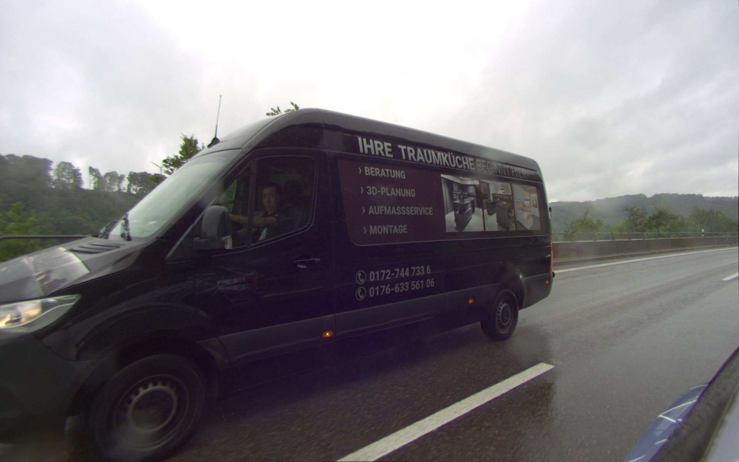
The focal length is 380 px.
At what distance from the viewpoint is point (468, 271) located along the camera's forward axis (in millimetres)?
4386

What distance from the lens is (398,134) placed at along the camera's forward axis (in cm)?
385

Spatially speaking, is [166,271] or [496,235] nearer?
[166,271]

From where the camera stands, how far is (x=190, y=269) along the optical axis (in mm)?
2602

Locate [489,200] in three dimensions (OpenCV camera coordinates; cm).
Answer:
(161, -32, 491)

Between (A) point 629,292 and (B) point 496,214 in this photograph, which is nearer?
(B) point 496,214

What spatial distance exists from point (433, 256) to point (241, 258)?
2.09 m

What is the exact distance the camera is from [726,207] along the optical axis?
58909 millimetres

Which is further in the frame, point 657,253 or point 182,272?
point 657,253

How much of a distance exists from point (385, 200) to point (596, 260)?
55.8 feet

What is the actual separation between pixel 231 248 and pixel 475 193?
3146 millimetres

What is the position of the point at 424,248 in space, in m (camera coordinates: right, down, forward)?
(0.62, 0.22, 3.97)

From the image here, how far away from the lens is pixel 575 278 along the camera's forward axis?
11018 mm

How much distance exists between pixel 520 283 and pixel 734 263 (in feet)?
56.9

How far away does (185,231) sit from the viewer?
2.81 m

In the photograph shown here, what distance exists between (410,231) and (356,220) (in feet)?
2.31

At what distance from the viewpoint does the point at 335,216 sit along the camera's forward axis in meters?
3.47

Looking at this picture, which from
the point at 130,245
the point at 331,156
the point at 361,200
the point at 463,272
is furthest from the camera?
the point at 463,272

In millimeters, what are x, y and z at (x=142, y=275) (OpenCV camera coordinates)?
(-1431, 302, 2469)

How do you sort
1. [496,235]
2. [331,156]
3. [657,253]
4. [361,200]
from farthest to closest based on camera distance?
[657,253] > [496,235] > [361,200] > [331,156]

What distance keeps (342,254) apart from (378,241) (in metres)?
0.51

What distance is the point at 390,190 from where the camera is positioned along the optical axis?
382 centimetres

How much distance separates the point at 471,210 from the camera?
4755 mm
